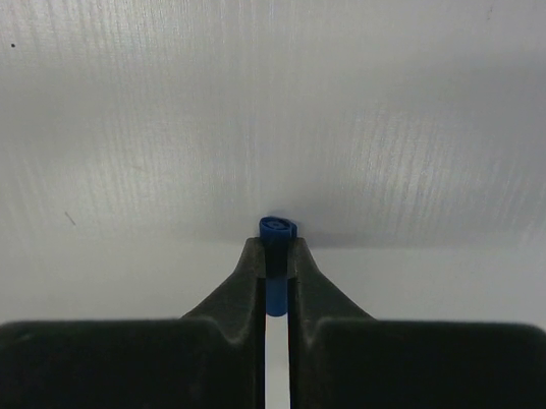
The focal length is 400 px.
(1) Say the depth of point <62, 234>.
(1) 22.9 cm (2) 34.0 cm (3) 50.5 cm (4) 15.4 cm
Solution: 4
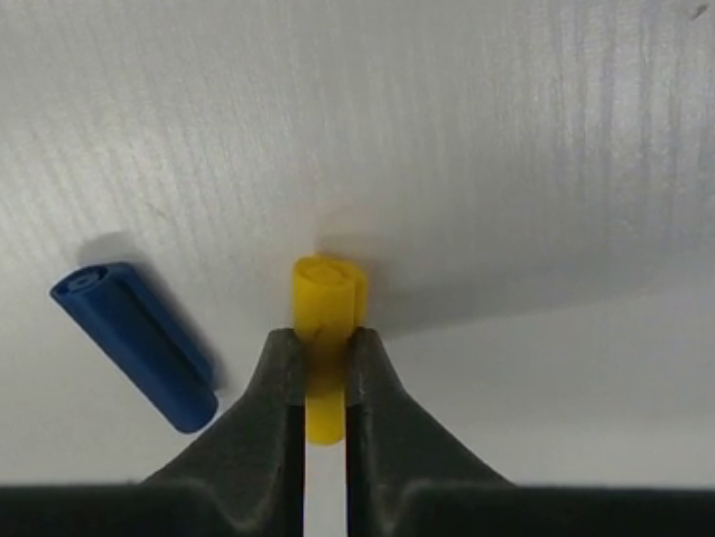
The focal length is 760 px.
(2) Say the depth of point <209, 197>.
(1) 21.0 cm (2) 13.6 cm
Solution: 2
